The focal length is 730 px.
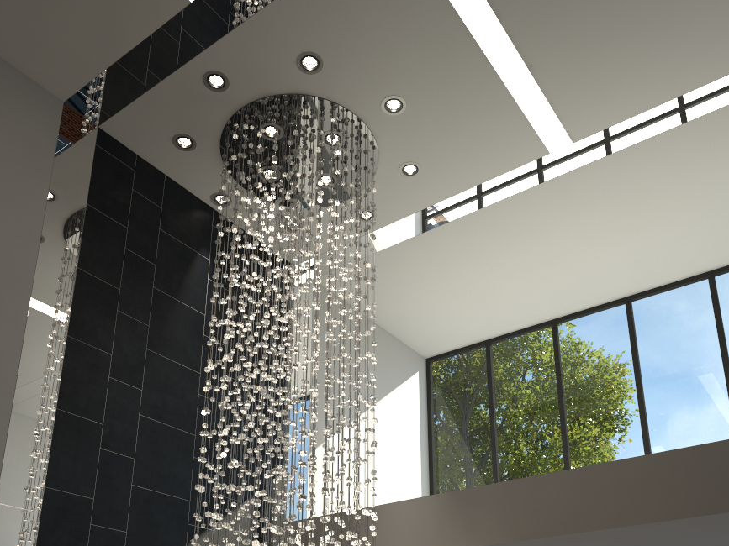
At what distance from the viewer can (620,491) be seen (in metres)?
4.97

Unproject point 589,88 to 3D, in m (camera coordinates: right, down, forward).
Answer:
(1.67, -1.32, 5.88)

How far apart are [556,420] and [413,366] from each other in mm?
1997

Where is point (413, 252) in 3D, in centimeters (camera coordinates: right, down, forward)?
(49, -19, 760)

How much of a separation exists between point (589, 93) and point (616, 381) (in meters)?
3.31

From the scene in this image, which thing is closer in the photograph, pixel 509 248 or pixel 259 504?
pixel 259 504

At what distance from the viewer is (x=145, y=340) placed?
228 inches

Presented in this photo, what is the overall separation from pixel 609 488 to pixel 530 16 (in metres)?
3.26

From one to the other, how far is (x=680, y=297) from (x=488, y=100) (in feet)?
11.4

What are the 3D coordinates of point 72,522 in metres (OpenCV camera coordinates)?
(-1.97, 1.64, 4.66)

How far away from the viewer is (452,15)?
5.39 meters

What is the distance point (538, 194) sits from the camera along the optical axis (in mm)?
6859

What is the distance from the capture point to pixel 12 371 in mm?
4765

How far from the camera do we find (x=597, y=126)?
618 centimetres

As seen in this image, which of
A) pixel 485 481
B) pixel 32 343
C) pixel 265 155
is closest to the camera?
pixel 32 343

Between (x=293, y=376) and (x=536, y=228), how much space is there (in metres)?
2.75

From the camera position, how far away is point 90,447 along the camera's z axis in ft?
16.4

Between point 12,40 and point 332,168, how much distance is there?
7.61 ft

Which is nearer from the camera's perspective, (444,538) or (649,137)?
(444,538)

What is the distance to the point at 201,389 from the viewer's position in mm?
6079

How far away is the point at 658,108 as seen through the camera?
6.03 meters

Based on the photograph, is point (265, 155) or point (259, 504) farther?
point (265, 155)

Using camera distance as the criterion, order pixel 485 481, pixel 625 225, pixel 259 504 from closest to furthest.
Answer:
pixel 259 504
pixel 625 225
pixel 485 481
